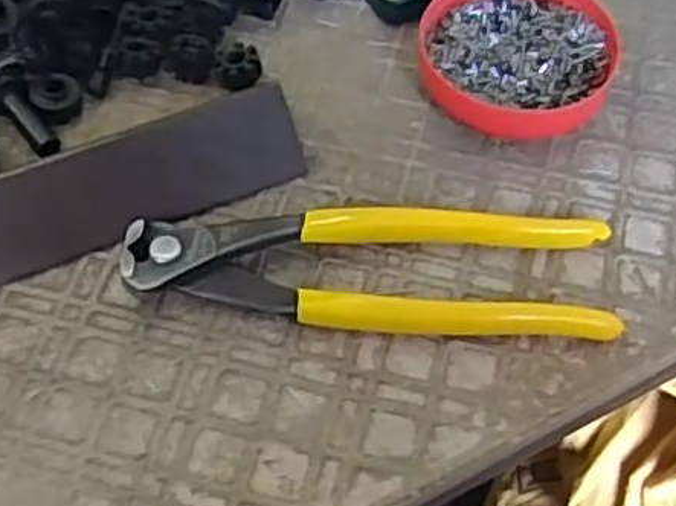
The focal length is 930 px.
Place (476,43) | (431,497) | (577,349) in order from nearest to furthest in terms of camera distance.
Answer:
(431,497) → (577,349) → (476,43)

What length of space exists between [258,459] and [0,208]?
0.13 m

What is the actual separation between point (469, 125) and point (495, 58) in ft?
0.11

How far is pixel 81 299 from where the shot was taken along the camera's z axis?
1.069 ft

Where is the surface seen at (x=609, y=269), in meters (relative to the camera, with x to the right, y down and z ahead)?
(0.097, 0.006, 0.332)

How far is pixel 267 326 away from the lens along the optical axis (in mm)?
319

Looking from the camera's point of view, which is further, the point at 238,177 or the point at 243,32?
the point at 243,32

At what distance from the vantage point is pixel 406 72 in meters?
0.39

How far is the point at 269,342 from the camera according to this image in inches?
12.41

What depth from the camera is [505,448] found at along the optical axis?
0.955ft

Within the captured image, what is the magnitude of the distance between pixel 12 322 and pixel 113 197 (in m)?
0.06

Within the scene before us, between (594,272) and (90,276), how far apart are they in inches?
7.03

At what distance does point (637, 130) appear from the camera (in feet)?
1.22

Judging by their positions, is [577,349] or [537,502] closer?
[577,349]

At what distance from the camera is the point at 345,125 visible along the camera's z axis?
0.37 m

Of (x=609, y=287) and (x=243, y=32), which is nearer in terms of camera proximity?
(x=609, y=287)

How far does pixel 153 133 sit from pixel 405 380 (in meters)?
0.13

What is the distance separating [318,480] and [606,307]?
0.387ft

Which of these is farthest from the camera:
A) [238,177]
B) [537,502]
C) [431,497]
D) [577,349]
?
[537,502]

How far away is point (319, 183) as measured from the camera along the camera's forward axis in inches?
13.98

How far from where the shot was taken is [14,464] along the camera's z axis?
0.29 meters

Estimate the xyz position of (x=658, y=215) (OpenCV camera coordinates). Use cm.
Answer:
(11.9, -1.4, 34.5)

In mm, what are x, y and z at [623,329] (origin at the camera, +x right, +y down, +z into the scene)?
(97, 26, 314)
